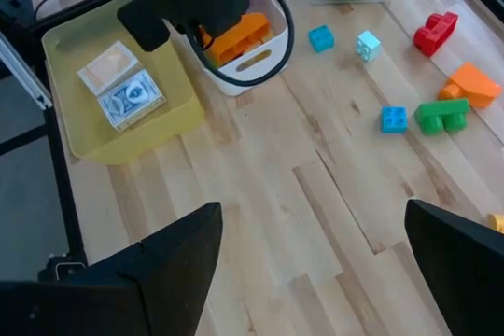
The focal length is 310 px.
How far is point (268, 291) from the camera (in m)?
0.39
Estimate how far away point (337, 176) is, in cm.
42.6
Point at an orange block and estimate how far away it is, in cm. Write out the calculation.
Position in the image: (469, 84)
Endpoints: (449, 77), (488, 106)
Size in the image = √((488 - 449)² + (106 - 77)²) = 49 px
True size ≈ 6.6 cm
Depth = focal length · true size / size in the image = 310 · 6.6 / 49 = 41.8 cm
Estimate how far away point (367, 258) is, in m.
0.39
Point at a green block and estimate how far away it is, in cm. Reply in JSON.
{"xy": [440, 115], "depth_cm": 40.8}
